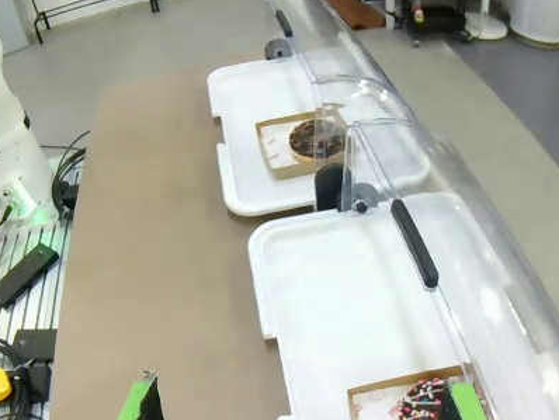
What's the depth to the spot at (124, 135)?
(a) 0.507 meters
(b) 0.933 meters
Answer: (b) 0.933 meters
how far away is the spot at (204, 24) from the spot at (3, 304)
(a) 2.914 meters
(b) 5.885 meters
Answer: (a) 2.914 meters
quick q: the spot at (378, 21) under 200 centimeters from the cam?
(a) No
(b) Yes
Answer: (a) No
